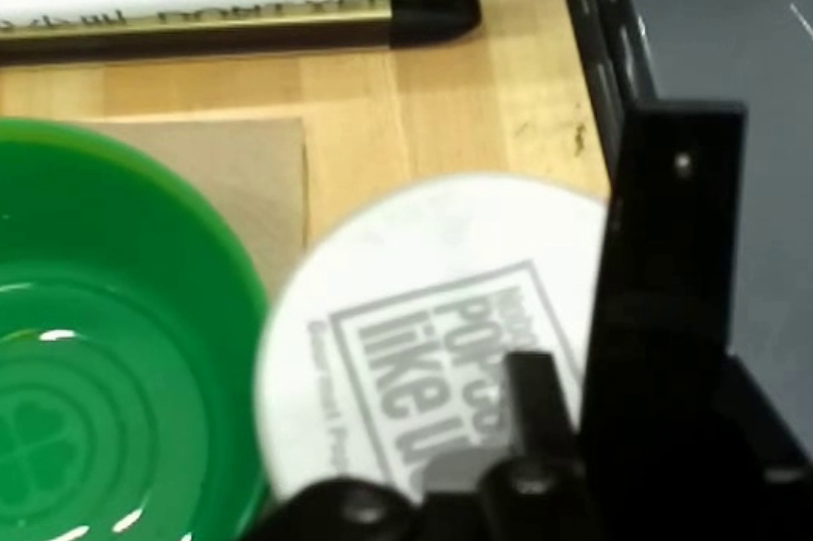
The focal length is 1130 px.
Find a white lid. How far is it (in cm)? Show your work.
Pixel: (449, 279)
Edge pixels: (428, 458), (431, 181)
Size in pixels = sqrt((431 - 428)^2 + (458 - 181)^2) = 277 px
Physical size ≈ 4.9 cm
Depth = focal length * physical size / size in pixels = 1130 * 4.9 / 277 = 20.0 cm
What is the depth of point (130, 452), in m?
0.256
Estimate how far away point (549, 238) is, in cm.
19.6
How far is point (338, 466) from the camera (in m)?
0.178
